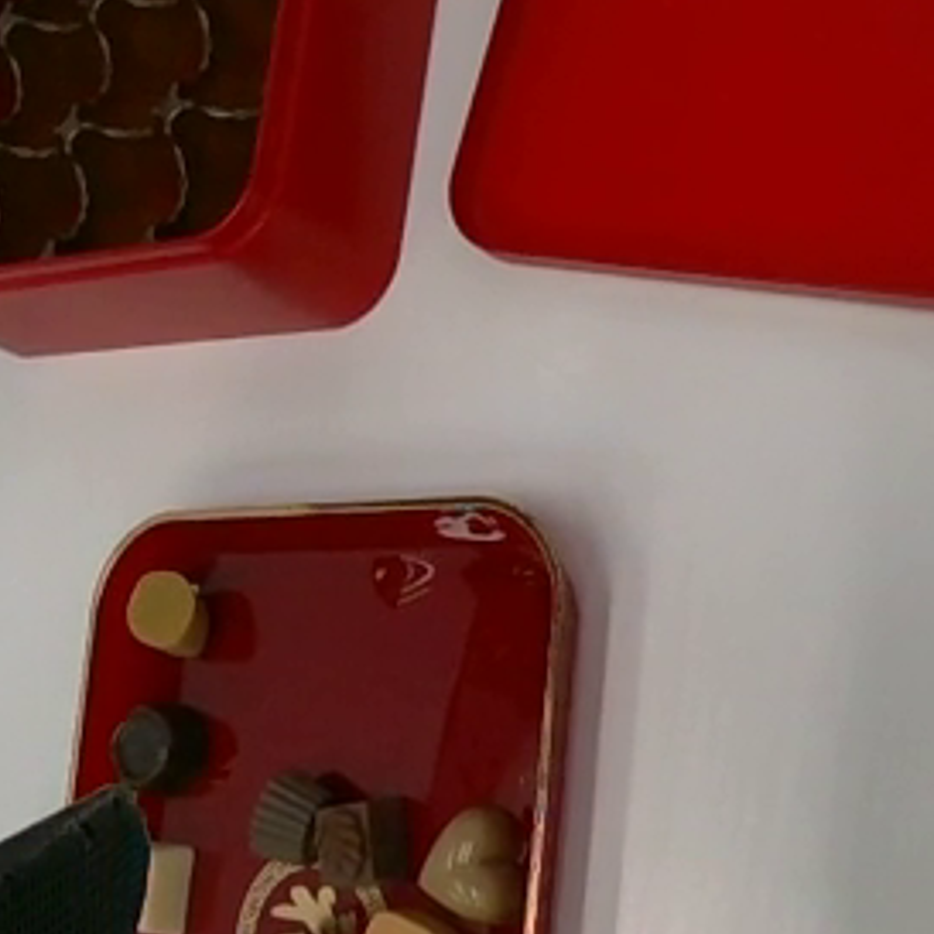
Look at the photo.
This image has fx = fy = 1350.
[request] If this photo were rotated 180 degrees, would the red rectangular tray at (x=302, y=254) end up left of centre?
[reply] No
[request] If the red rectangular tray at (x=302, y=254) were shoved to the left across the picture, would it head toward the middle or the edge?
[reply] The edge
